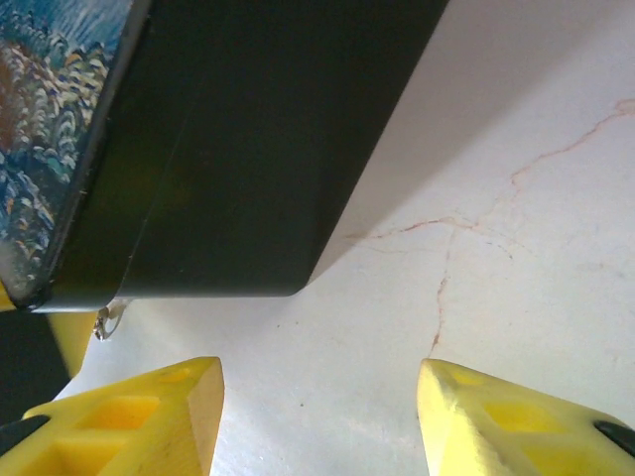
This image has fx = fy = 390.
Q1. Estimate how far from the lens the silvery glint seen at [104, 323] is. (in m) Roughly is fine. Reply in plain English.
A1. The distance between the lens and the silvery glint seen at [104, 323] is 0.22 meters.

Q2. Can you see whether the surface at [211, 347] or the surface at [466, 344] is farther from the camera? Reply in plain English.
A2. Of the surface at [211, 347] and the surface at [466, 344], the more remote from the camera is the surface at [211, 347].

Q3. What's the depth to the painted tin seen at [219, 149]? (in m) Roughly is fine. Reply in plain English.
A3. The painted tin seen at [219, 149] has a depth from the camera of 0.09 meters.

Q4. Distance to the surface at [548, 385] exceeds distance to the surface at [607, 427] by how much? (in m) Roughly is fine. Reply in plain English.
A4. The offset in depth of the surface at [548, 385] relative to the surface at [607, 427] is 0.03 meters.

Q5. Please report the distance between the lens and the table seen at [516, 249]. (in m) Roughly is fine. Reply in plain English.
A5. The estimated depth of the table seen at [516, 249] from the camera is 0.10 meters.

Q6. Not the pixel distance, the real one: how far is the painted tin seen at [219, 149] from the silvery glint seen at [104, 323]? (in m) Roughly is fine. Reply in plain English.
A6. Measured point to point, the painted tin seen at [219, 149] and the silvery glint seen at [104, 323] are 0.18 meters apart.

Q7. please estimate depth for the surface at [306, 45]
(in m) Roughly is fine. Reply in plain English.
A7. The camera's distance to the surface at [306, 45] comes out to 0.09 meters.

